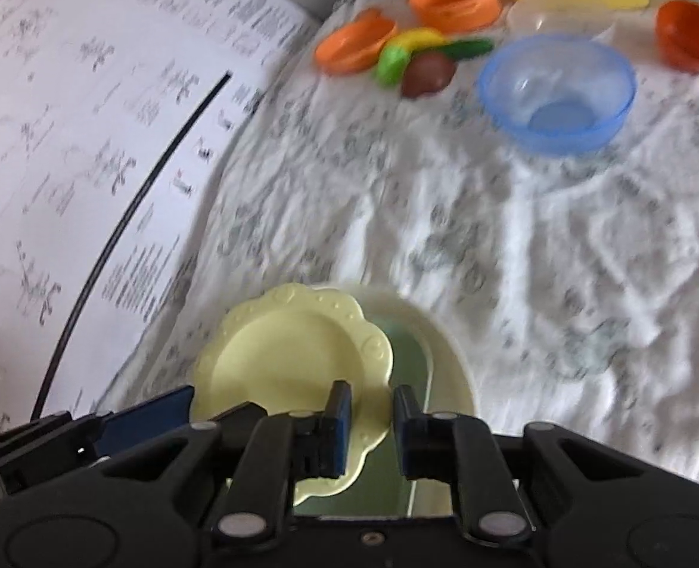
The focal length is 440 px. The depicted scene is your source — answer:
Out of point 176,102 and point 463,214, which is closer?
point 463,214

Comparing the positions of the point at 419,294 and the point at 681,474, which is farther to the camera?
the point at 419,294

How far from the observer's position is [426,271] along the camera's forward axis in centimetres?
26.5

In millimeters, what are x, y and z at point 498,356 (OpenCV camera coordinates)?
(77, 37, 217)

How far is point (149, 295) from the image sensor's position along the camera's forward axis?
0.404 metres

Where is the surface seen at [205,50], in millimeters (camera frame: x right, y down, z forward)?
(-189, -302, 497)

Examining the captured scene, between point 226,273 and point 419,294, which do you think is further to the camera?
point 226,273

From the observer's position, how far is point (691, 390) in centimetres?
16.2

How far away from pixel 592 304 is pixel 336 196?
20.6 centimetres

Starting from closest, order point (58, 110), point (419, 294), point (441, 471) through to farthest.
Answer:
point (441, 471) → point (419, 294) → point (58, 110)

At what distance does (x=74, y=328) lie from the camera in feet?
1.211

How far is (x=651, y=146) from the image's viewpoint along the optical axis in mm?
234

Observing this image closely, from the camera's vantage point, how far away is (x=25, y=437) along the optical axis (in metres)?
0.149

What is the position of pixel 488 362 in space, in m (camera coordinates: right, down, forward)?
(0.072, 0.040, 0.218)

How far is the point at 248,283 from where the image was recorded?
0.339 m

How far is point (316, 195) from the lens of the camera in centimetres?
35.1

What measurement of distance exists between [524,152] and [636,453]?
202 mm

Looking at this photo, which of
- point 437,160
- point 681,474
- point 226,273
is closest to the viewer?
point 681,474

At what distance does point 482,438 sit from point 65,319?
41.5cm

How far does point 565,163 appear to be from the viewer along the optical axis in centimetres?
25.8

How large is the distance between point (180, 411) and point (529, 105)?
0.305 metres

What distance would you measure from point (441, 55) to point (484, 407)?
293 millimetres

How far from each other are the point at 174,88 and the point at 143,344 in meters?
0.301
